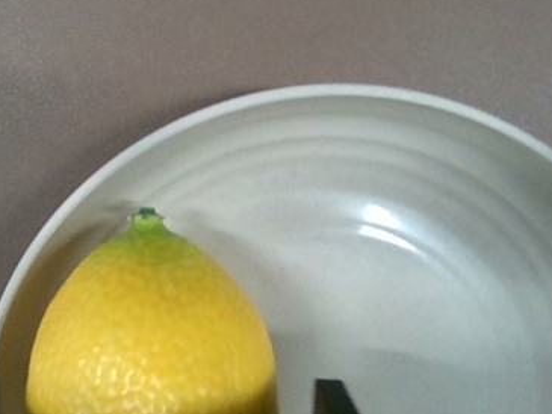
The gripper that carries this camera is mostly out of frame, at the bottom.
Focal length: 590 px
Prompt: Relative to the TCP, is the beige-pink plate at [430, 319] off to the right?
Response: yep

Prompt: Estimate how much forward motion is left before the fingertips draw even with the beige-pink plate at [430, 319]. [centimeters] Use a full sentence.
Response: Moving straight along its axis, the tool tip reaches the level of the beige-pink plate at [430, 319] after 1.1 cm.

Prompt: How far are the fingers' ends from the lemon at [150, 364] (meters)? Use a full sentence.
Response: From the end effector fingertips to the lemon at [150, 364] it is 0.050 m.

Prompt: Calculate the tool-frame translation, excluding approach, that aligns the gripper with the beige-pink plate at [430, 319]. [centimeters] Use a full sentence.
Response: Aligning the claw with the beige-pink plate at [430, 319] in the end effector's frame takes 8.1 cm right and 2.3 cm up.

